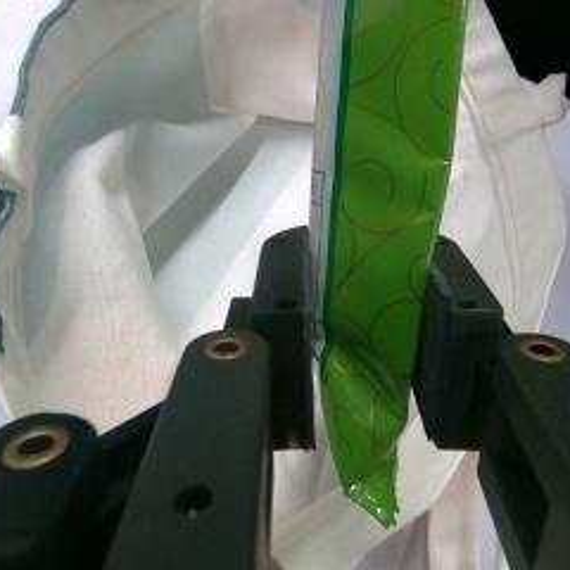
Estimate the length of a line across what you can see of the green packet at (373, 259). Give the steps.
Actual size ≈ 2.0 cm
Edges: (315, 256), (429, 263)
Apparent size = √((429 − 315)² + (263 − 256)²) = 114 px
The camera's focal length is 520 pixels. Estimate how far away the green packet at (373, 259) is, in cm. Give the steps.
Distance = focal length × actual size / apparent size = 520 × 2.0 / 114 = 9.1 cm
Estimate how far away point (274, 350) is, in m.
0.083
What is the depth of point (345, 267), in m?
0.092
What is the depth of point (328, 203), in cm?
8.9
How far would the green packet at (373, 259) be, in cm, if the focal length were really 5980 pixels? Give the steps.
Distance = focal length × actual size / apparent size = 5980 × 2.0 / 114 = 104.9 cm
